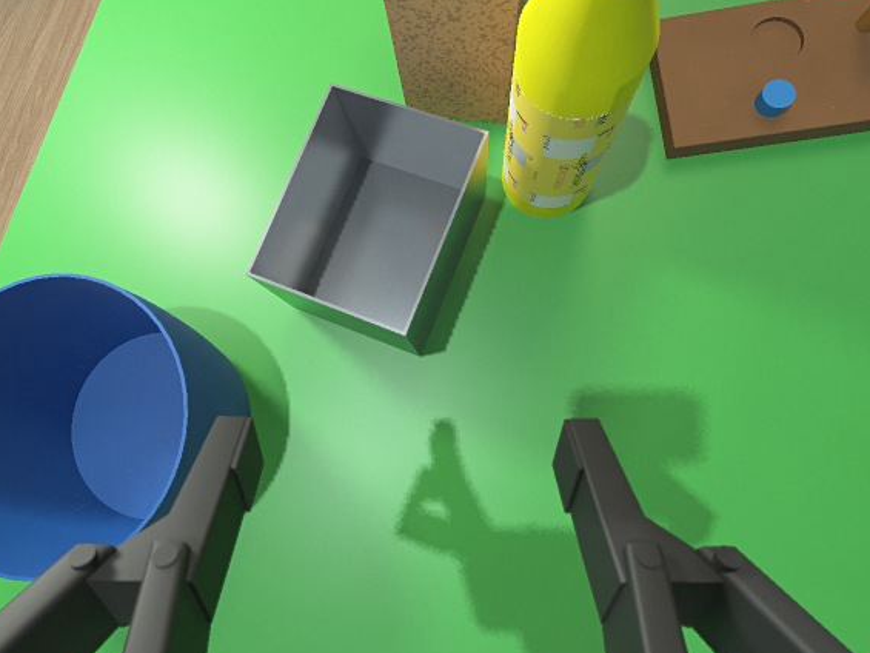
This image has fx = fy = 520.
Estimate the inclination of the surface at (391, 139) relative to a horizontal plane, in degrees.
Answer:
About 90 deg.
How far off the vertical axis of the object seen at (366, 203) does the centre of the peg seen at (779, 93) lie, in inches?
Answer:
About 9.4 inches.
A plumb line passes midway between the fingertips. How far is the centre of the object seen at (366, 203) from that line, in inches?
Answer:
About 4.7 inches.
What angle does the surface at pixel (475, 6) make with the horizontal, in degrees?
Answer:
About 90 deg.
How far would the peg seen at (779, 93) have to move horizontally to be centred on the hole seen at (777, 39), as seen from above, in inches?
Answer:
About 1.6 inches.
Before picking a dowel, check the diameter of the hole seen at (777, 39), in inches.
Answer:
About 1.2 inches.
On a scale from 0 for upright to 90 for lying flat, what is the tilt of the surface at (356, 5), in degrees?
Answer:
About 90 deg.
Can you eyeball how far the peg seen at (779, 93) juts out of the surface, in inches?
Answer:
About 0.4 inches.
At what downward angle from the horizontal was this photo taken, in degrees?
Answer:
About 78 deg.
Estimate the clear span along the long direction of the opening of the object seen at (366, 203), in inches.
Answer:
About 4.2 inches.
